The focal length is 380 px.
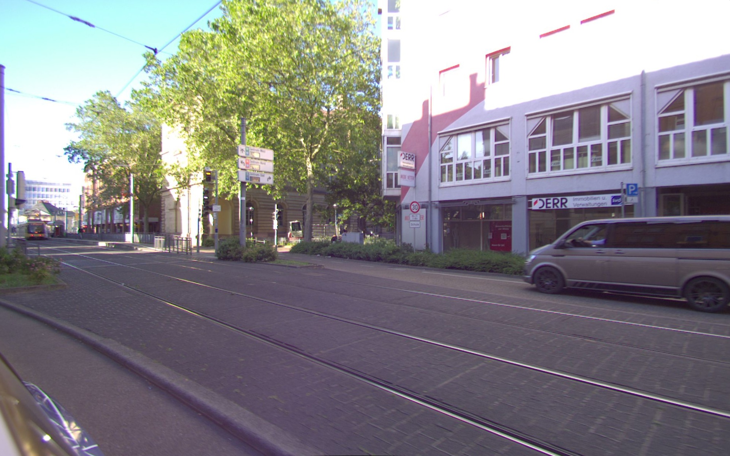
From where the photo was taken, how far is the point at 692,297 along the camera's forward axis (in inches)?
299

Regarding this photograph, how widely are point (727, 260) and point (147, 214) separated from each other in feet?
200

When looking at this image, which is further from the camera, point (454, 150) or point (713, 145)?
point (454, 150)

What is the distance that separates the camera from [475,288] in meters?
9.80

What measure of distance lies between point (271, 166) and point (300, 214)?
2976 cm

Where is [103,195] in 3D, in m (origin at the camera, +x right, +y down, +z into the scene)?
(-37.25, -4.36, 55.19)

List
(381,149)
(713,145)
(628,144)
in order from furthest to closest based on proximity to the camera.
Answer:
(381,149), (628,144), (713,145)

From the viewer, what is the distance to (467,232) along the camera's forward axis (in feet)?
73.1

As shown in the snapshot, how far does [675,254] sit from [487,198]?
12.8 m

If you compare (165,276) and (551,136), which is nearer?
(165,276)

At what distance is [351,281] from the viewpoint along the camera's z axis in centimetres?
1011

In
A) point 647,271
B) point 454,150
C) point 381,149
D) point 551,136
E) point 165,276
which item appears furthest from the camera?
point 381,149

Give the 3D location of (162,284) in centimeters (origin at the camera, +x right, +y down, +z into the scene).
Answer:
(-489, 138, 943)

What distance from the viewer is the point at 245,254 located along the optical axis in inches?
642

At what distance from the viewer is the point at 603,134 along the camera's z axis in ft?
46.3

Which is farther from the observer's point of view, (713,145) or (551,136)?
(551,136)

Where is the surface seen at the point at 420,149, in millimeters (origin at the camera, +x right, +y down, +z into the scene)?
(3207, -3965, 19948)

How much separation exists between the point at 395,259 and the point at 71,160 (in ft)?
157

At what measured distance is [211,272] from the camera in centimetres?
1198

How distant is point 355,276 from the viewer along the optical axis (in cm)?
1137

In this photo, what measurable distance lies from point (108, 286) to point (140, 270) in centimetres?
389

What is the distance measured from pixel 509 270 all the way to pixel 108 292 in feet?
41.0

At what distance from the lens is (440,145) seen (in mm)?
19051
